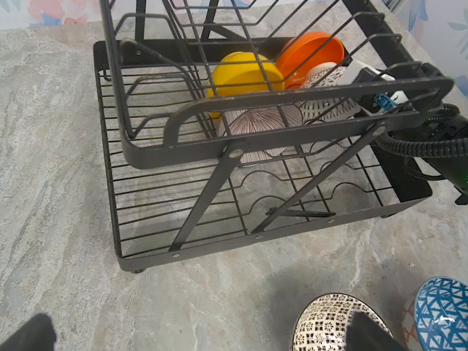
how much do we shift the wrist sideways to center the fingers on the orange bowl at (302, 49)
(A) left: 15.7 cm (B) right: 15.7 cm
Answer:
B
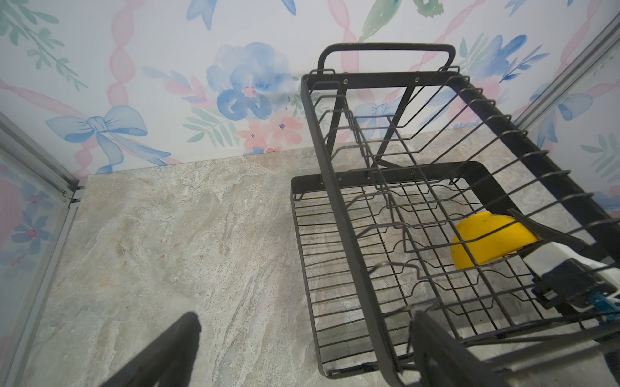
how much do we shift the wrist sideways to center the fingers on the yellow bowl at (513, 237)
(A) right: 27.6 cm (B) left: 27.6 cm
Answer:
A
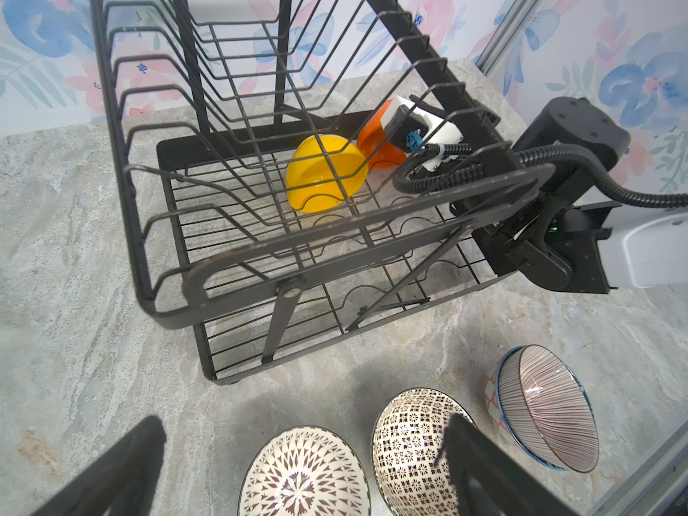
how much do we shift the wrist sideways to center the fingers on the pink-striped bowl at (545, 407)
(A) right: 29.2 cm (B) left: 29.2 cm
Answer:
A
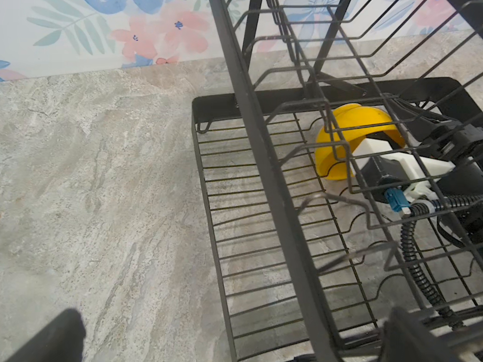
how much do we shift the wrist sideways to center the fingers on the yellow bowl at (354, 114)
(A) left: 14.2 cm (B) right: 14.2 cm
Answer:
B
